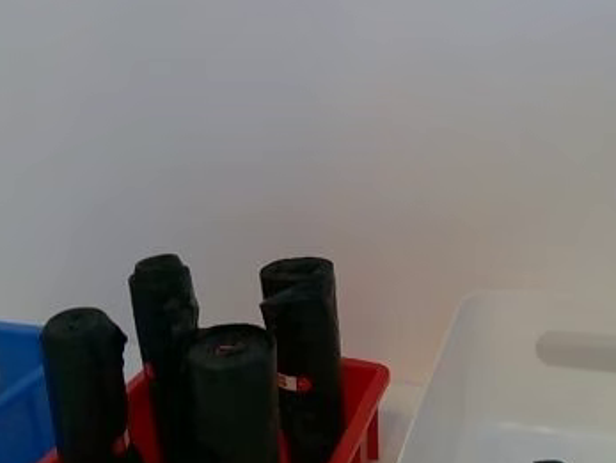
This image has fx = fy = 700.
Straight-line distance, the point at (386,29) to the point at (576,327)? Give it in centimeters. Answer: ~26 centimeters
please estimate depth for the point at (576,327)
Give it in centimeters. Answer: I'd estimate 50 centimeters.
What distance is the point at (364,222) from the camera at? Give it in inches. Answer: Depth: 23 inches.
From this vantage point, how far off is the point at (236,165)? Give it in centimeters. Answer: Approximately 60 centimeters.
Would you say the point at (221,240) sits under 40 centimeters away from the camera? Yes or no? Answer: no
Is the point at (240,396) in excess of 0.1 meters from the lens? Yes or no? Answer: yes
